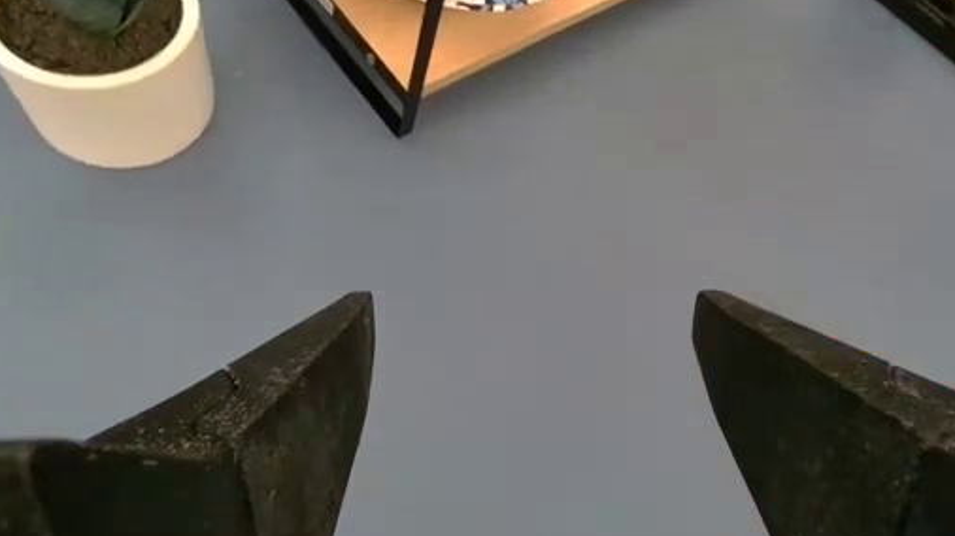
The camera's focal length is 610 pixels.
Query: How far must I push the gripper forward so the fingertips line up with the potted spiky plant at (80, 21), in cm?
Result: 19.1 cm
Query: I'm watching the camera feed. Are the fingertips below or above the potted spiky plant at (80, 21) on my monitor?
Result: Below
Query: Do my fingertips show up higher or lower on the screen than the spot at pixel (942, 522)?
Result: Higher
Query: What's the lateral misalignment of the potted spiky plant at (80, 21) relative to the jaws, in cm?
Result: Left 19.3 cm
